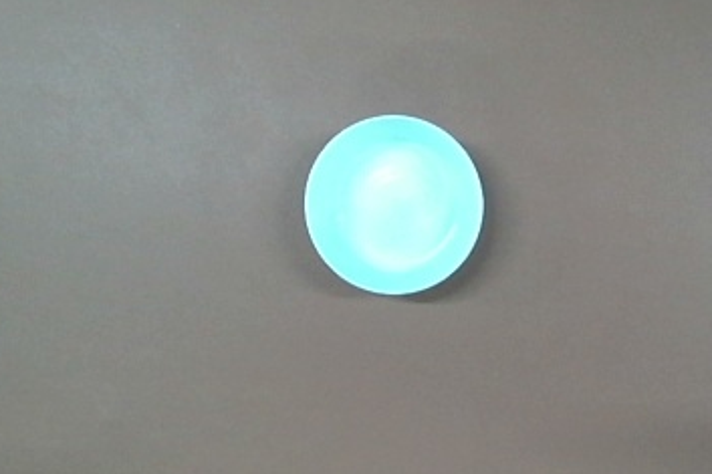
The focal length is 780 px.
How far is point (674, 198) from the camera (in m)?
0.564
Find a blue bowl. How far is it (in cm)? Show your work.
Pixel: (394, 206)
Edges: (330, 141), (459, 269)
Apparent span = √((459 - 330)² + (269 - 141)²) = 182 px
Physical span ≈ 12.5 cm
Distance from the camera = focal length × physical span / apparent span = 780 × 12.5 / 182 = 53.6 cm
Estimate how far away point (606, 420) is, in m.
0.577
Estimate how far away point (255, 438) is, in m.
0.582
